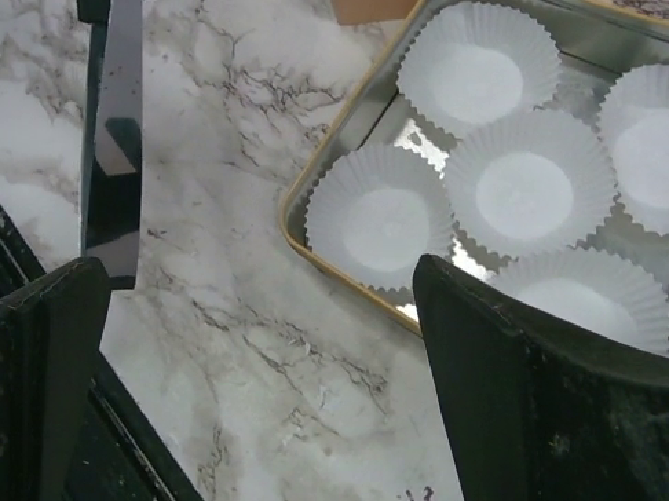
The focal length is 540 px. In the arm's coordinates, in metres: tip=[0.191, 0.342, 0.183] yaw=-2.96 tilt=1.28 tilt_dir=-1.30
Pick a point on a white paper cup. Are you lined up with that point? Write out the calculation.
White paper cup: pixel (377, 215)
Spot straight below the gripper: (356, 346)
Gap right in the image ≈ 0.018 m
Gap up in the image ≈ 0.071 m
Image right, in the arm's axes = (cos(yaw), sin(yaw)) = (cos(-2.96), sin(-2.96)) = (-0.984, -0.181)
Image up, in the arm's axes = (-sin(yaw), cos(yaw)) = (0.181, -0.984)
Move = gap right × image right + gap up × image up = 0.018 × (-0.984, -0.181) + 0.071 × (0.181, -0.984) = (-0.005, -0.073) m
New position = tip + move = (0.191, 0.342) + (-0.005, -0.073) = (0.186, 0.269) m
Distance to move = √((-0.005)² + (-0.073)²) = 0.073 m
Lined up (within 0.02 m)? 0.073 ≥ 0.02, so no
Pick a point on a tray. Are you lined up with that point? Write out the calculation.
Tray: pixel (604, 40)
Spot straight below the gripper: (356, 346)
Gap right in the image ≈ 0.146 m
Gap up in the image ≈ 0.140 m
Image right, in the arm's axes = (cos(yaw), sin(yaw)) = (cos(-2.96), sin(-2.96)) = (-0.984, -0.181)
Image up, in the arm's axes = (-sin(yaw), cos(yaw)) = (0.181, -0.984)
Move = gap right × image right + gap up × image up = 0.146 × (-0.984, -0.181) + 0.140 × (0.181, -0.984) = (-0.118, -0.164) m
New position = tip + move = (0.191, 0.342) + (-0.118, -0.164) = (0.073, 0.178) m
Distance to move = √((-0.118)² + (-0.164)²) = 0.202 m
Lined up (within 0.02 m)? 0.202 ≥ 0.02, so no
